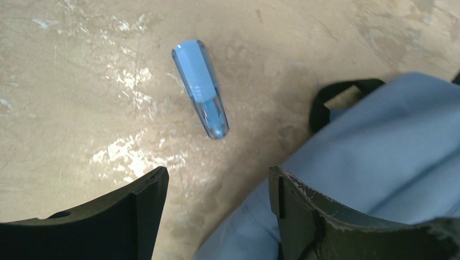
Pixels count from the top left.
**Question:** What would a ruler say the light blue pen near 190,56 is, lengthwise? Answer in a sentence.
**Answer:** Judging from the image, the light blue pen near 190,56 is about 0.084 metres long.

**Question:** Hey, how wide's the light blue pen near 190,56? Answer in a sentence.
**Answer:** The real-world width of the light blue pen near 190,56 is close to 0.025 metres.

**Question:** The bag near 377,162 is how far from the light blue pen near 190,56? Answer in a sentence.
**Answer:** From the light blue pen near 190,56 to the bag near 377,162 it is 0.159 metres.

**Question:** Checking: how far is the bag near 377,162 from my camera right now? Answer in a sentence.
**Answer:** The camera sees the bag near 377,162 at a depth of 0.164 metres.

